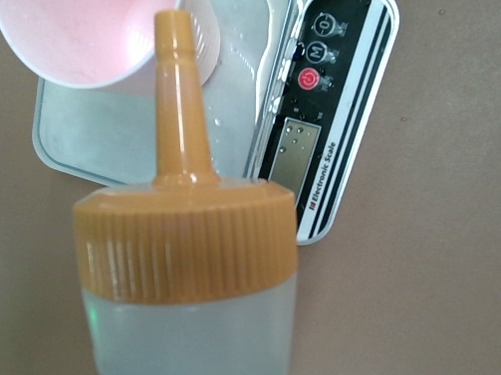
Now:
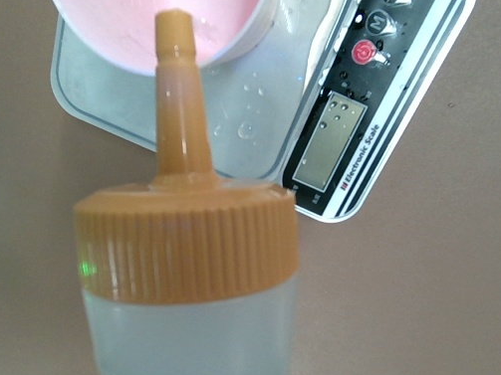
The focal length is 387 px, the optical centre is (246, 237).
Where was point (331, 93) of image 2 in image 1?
[286, 119]
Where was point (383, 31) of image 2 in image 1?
[323, 58]
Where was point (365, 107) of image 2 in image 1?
[319, 128]
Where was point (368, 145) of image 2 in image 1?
[328, 163]
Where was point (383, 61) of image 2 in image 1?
[328, 84]
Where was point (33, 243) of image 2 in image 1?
[24, 304]
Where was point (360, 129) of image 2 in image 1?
[317, 149]
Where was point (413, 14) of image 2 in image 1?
[347, 41]
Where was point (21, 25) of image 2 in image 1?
[13, 102]
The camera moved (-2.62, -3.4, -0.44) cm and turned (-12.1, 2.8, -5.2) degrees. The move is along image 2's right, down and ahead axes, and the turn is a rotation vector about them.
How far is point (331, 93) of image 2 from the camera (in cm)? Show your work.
In image 1: (286, 119)
Lens distortion: small
Corrected for the turn = (286, 119) rotated by (12.1, -2.8, 5.2) degrees = (285, 27)
Shift in y = 27 - 93 = -66 px
Pixels from centre = 27 - 237 = -210 px
Depth = (focal length * move down - pixels from centre * move ahead) / shift = (387 * (-3.4) - (-210) * (-0.44)) / (-66) = (-1315.8 - 92.4) / (-66) = -1408.2 / (-66) = 21.3 cm
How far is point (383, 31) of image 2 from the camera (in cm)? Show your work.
In image 1: (323, 58)
Lens distortion: small
Corrected for the turn = (323, 58) rotated by (12.1, -2.8, 5.2) degrees = (334, -43)
Shift in y = -43 - 31 = -74 px
Pixels from centre = -43 - 237 = -280 px
Depth = (focal length * move down - pixels from centre * move ahead) / shift = (387 * (-3.4) - (-280) * (-0.44)) / (-74) = (-1315.8 - 123.2) / (-74) = -1439 / (-74) = 19.4 cm
